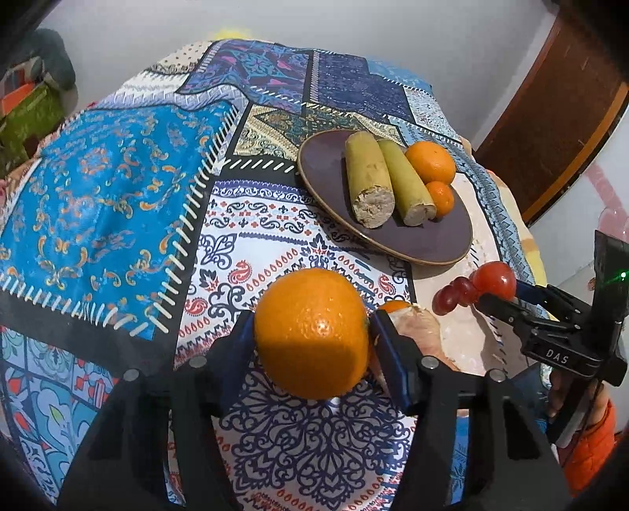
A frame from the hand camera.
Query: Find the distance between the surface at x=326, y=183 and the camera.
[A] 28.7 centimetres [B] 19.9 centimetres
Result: B
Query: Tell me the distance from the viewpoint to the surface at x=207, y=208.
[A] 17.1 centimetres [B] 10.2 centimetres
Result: A
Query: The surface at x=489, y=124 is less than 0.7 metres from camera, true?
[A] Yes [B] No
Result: B
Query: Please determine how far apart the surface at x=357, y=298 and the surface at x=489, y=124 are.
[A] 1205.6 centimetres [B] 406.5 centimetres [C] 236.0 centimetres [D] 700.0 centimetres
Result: C
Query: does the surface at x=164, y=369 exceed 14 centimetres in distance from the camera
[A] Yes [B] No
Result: B
